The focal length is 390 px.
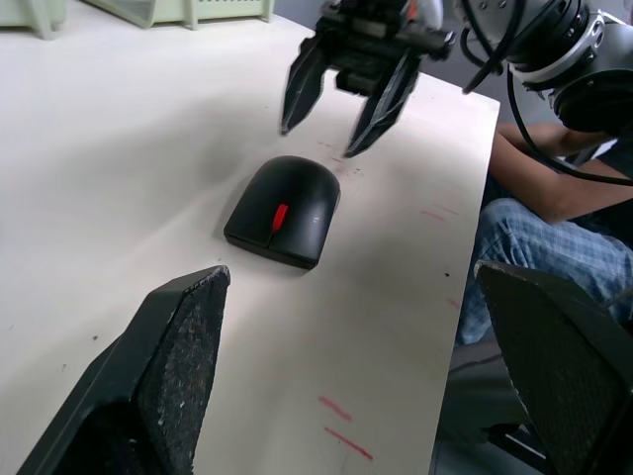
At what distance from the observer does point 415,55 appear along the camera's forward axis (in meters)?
0.217

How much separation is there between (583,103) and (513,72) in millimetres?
57

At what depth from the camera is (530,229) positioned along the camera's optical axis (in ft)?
2.526

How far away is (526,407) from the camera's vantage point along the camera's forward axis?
8.0cm

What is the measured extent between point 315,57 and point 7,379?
218 millimetres

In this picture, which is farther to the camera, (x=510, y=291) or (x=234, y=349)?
(x=234, y=349)

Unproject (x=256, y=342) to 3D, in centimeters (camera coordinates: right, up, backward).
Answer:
(-2.9, -5.2, -19.0)

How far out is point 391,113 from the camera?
21.2cm

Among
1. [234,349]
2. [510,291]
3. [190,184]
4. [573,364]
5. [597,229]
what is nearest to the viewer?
[573,364]

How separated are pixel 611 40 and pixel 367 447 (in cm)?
31.6

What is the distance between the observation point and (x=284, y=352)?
0.189 metres

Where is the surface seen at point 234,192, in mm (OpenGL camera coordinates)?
(-59, 32, -278)

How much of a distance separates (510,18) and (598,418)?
9.94 inches

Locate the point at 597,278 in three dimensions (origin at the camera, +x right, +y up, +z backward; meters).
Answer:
(0.547, -0.082, -0.747)

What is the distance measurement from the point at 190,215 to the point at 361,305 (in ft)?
0.402

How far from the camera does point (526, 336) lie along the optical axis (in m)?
0.080

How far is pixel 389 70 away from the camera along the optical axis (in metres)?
0.220

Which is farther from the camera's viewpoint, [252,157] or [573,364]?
[252,157]

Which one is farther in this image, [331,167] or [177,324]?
[331,167]

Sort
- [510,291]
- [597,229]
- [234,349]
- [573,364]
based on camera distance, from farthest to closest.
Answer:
[597,229] → [234,349] → [510,291] → [573,364]

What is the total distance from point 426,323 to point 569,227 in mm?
727

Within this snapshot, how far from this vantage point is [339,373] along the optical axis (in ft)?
0.615

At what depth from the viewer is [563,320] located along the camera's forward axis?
0.227 ft
